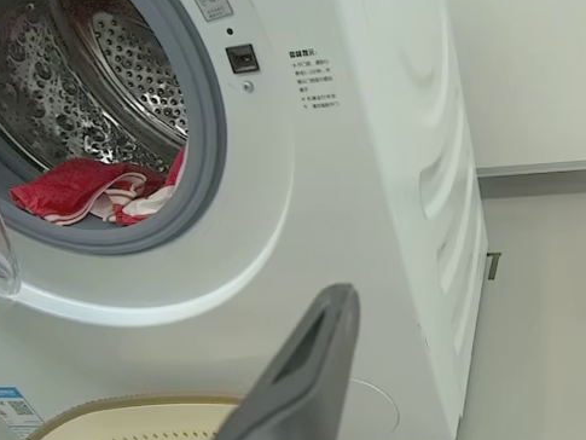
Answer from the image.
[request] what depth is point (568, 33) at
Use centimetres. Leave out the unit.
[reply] 87.6
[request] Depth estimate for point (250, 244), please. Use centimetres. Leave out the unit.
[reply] 56.0
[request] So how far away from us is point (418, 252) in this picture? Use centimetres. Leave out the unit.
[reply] 53.2
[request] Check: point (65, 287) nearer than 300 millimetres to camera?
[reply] no
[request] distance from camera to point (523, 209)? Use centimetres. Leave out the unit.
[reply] 103.3
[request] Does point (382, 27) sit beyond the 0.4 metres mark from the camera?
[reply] yes
